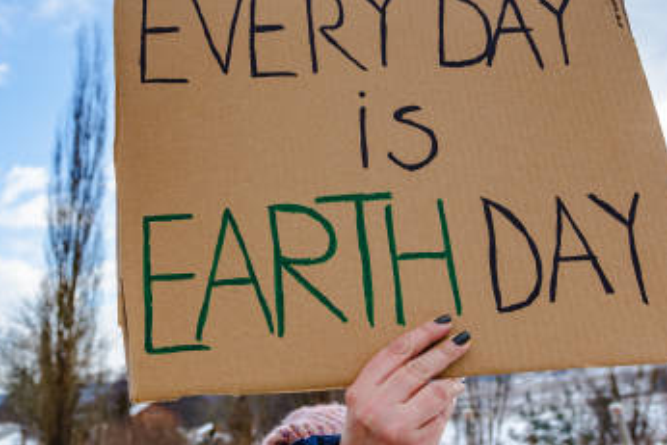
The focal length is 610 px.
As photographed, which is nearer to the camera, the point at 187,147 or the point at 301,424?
the point at 187,147

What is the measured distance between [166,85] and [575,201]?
0.73 metres

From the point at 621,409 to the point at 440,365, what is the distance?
4.85m

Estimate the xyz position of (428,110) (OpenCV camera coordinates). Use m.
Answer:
(0.17, -0.20, 1.10)

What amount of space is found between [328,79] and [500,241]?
40cm

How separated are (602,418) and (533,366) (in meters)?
6.94

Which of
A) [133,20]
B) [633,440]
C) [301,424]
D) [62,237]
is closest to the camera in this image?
[133,20]

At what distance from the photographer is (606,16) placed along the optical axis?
122cm

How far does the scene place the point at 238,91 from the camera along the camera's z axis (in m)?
1.06

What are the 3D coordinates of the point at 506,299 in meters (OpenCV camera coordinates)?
(0.27, 0.12, 1.02)

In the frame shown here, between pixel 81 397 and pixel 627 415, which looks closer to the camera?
pixel 627 415

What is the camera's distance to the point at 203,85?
1053 mm

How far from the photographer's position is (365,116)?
108 cm

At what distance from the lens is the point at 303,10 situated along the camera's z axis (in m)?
1.14

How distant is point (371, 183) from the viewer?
1041 mm

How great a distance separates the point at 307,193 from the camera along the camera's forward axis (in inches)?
40.2

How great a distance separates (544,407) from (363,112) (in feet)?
30.5

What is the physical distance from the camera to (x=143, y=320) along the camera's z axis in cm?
93

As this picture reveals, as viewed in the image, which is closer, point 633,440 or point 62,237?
point 633,440

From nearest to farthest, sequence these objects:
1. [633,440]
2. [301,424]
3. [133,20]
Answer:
[133,20]
[301,424]
[633,440]

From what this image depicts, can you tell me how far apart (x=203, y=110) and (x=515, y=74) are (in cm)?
58

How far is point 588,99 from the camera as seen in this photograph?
116cm

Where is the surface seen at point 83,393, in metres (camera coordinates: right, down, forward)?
(-7.63, 5.22, 18.20)
